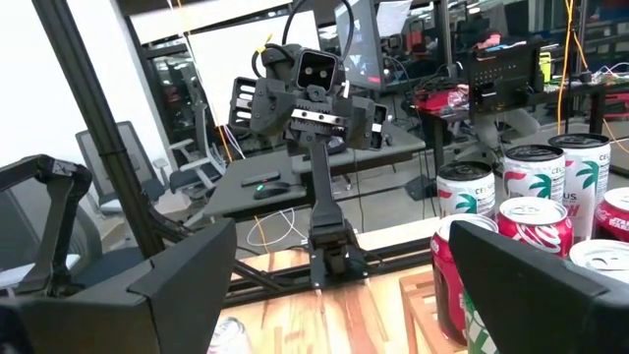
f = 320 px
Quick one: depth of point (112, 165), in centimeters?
~57.1 centimeters

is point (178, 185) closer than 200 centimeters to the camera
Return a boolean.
false

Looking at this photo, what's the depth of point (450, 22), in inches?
~129.7 inches

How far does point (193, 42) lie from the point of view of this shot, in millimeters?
~3061 millimeters

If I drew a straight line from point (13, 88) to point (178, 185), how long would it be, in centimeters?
~134.6 centimeters

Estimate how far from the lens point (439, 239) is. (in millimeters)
~297 millimeters

